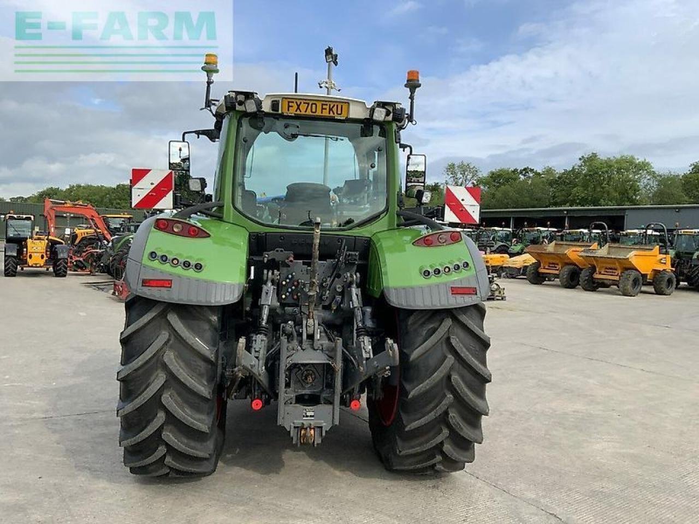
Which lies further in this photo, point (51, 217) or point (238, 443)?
point (51, 217)

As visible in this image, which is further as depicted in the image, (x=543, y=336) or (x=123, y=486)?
(x=543, y=336)

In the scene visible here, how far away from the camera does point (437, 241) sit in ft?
12.4

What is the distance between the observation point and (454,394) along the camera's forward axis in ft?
11.7

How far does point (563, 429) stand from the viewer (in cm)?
505

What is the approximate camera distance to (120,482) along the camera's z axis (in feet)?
11.8

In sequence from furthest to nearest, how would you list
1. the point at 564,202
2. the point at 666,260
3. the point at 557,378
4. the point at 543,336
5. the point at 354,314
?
the point at 564,202, the point at 666,260, the point at 543,336, the point at 557,378, the point at 354,314

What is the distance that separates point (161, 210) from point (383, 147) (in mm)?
3405

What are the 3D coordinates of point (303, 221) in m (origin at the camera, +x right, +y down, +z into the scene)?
(-0.33, -0.30, 4.27)

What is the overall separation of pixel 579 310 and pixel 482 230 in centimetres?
2004

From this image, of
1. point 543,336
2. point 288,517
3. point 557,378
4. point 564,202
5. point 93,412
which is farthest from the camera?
point 564,202

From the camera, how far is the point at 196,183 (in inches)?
186

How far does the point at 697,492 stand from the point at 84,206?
2017 centimetres

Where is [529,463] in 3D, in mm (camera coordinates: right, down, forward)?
(1298, 1456, 4230)

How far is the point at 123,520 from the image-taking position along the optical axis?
10.2 ft

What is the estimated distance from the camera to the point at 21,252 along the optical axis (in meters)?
19.2

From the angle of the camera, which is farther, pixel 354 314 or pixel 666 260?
pixel 666 260

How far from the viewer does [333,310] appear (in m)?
4.02

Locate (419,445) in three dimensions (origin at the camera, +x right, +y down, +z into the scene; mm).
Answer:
(429, 1132, 3611)

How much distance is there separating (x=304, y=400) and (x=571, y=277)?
1856 centimetres

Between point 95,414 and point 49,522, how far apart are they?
6.58ft

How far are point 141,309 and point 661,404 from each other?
516 cm

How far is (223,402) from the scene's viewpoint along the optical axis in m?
3.94
